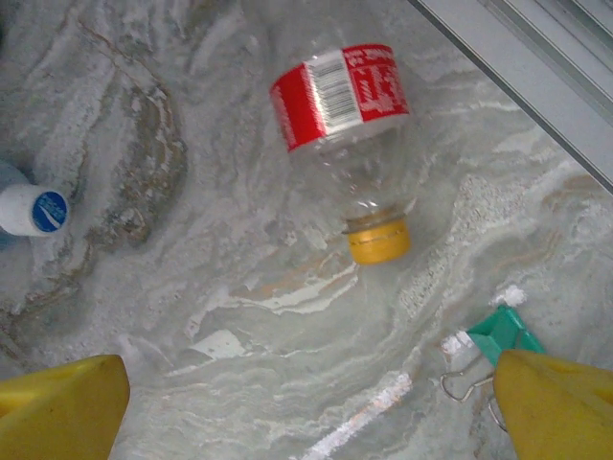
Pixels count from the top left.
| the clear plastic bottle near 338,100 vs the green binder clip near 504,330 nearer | the clear plastic bottle |
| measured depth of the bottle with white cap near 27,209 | 20.9 centimetres |
